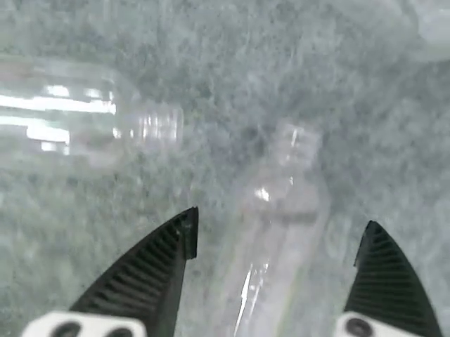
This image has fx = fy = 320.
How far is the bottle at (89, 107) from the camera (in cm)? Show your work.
True size ≈ 5.1 cm
Endpoints: (84, 171), (93, 64)
Size in pixels = √((93 − 84)² + (171 − 64)²) = 107 px
Depth = focal length × true size / size in pixels = 320 × 5.1 / 107 = 15.3 cm
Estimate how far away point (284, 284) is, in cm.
18.4
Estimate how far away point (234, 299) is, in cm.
18.8
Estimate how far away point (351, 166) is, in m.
0.157
